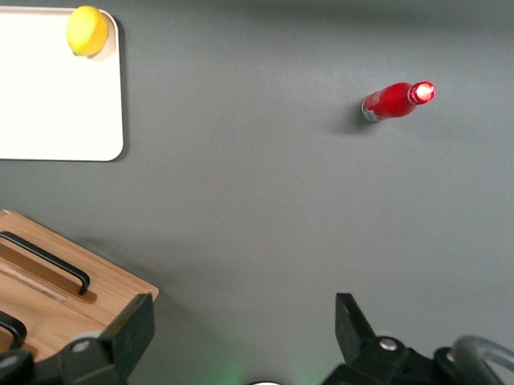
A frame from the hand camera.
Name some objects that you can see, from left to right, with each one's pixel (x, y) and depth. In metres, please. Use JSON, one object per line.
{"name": "wooden box", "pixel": [55, 307], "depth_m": 0.410}
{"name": "white tray", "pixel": [56, 104], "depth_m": 0.533}
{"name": "yellow lemon", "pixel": [87, 29], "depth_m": 0.481}
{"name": "red bottle", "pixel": [398, 99], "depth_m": 0.430}

